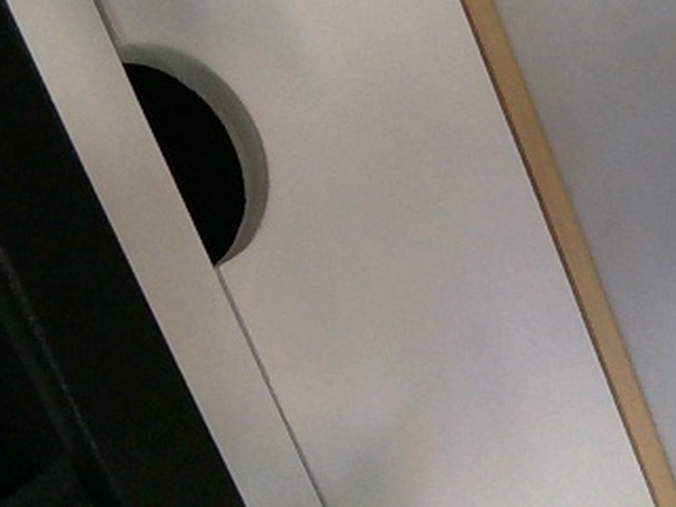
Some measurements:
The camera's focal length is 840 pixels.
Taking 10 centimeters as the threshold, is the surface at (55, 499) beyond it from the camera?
No
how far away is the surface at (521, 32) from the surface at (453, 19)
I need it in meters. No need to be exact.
0.02 meters
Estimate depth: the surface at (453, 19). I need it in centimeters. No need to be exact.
21 centimeters
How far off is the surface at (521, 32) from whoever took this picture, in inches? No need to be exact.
9 inches
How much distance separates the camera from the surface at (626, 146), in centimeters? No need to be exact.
21 centimeters
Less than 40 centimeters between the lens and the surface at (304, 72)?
Yes
